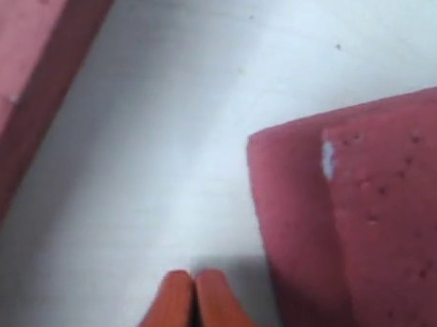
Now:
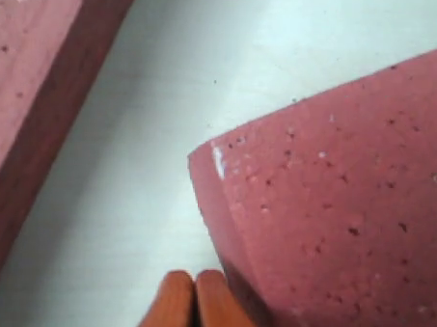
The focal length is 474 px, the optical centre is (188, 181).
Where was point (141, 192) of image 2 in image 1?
[162, 140]
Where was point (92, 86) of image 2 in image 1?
[108, 13]
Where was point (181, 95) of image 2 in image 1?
[211, 29]
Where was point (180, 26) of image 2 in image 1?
out of view
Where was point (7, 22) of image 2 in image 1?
out of view
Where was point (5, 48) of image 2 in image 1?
out of view
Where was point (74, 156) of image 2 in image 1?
[87, 96]
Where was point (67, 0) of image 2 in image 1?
out of view
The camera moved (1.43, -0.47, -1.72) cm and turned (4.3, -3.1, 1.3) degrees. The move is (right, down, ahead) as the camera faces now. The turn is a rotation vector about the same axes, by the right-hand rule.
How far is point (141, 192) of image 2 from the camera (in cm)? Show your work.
Match in image 1: (162, 140)
Lens distortion: small
With the camera's turn undone = (162, 140) rotated by (-4.3, 3.1, -1.3) degrees = (187, 176)
Parallax in x = 187 - 141 = 46 px
Pixels from centre = 187 - 188 = -1 px
Depth = (focal length * move right - pixels from centre * move ahead) / parallax = (474 * 1.43 - (-1) * (-1.72)) / 46 = (677.82 - 1.72) / 46 = 676.1 / 46 = 14.7 cm
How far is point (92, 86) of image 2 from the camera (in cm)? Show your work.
Match in image 1: (108, 13)
Lens distortion: small
With the camera's turn undone = (108, 13) rotated by (-4.3, 3.1, -1.3) degrees = (132, 55)
Parallax in x = 132 - 92 = 40 px
Pixels from centre = 132 - 188 = -56 px
Depth = (focal length * move right - pixels from centre * move ahead) / parallax = (474 * 1.43 - (-56) * (-1.72)) / 40 = (677.82 - 96.32) / 40 = 581.5 / 40 = 14.5 cm
